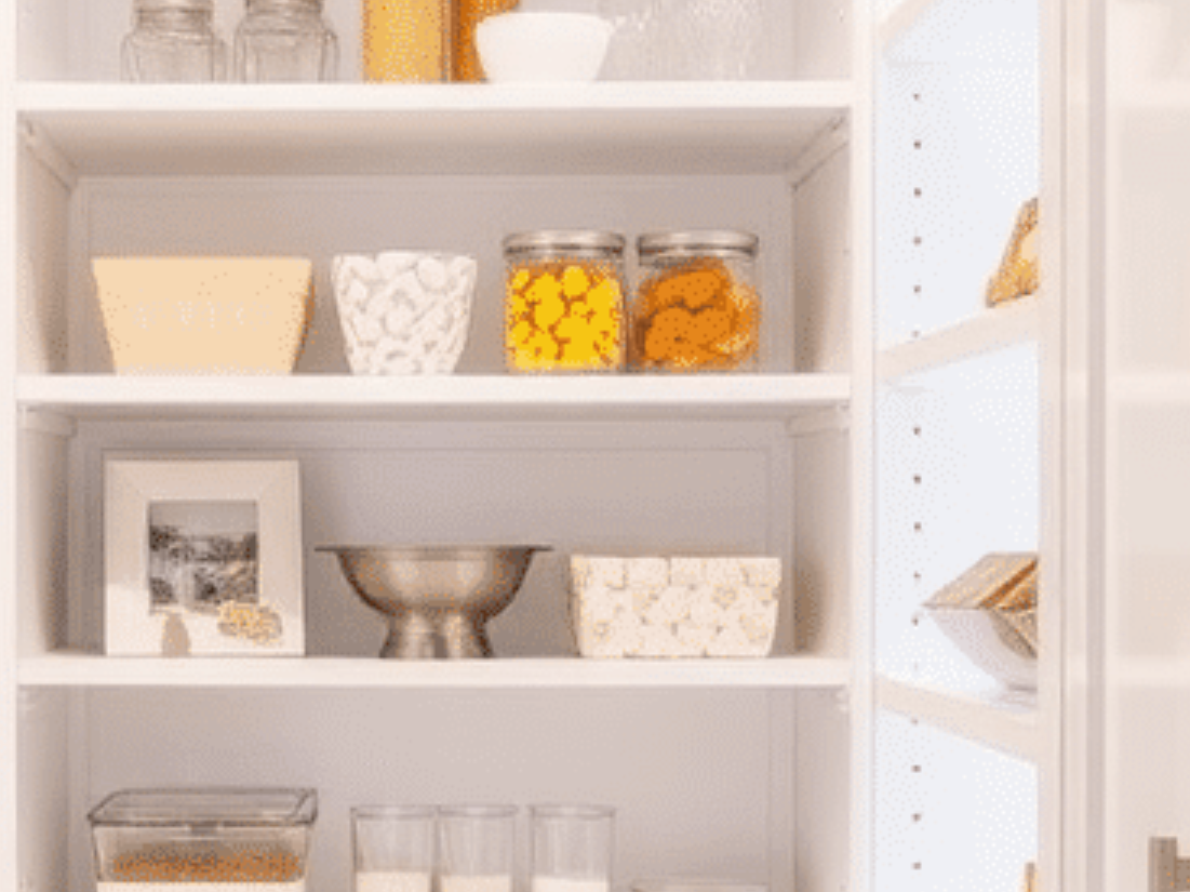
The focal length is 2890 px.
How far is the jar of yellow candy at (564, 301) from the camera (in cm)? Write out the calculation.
Edges: (559, 232), (559, 372)
Real size ≈ 12.2 cm
Size in the image = 372 - 232 = 140 px
Distance from the camera = focal length × real size / size in the image = 2890 × 12.2 / 140 = 251.8 cm
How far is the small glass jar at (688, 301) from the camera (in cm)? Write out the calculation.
Edges: (696, 232), (696, 372)
Real size ≈ 12.3 cm
Size in the image = 372 - 232 = 140 px
Distance from the camera = focal length × real size / size in the image = 2890 × 12.3 / 140 = 253.9 cm
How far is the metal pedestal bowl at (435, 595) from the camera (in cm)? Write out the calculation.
Edges: (336, 563), (534, 562)
Real size ≈ 17.8 cm
Size in the image = √((534 - 336)² + (563 - 562)²) = 198 px
Distance from the camera = focal length × real size / size in the image = 2890 × 17.8 / 198 = 259.8 cm
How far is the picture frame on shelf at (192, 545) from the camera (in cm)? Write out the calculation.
Edges: (103, 557), (301, 557)
Real size ≈ 18.2 cm
Size in the image = 301 - 103 = 198 px
Distance from the camera = focal length × real size / size in the image = 2890 × 18.2 / 198 = 265.6 cm
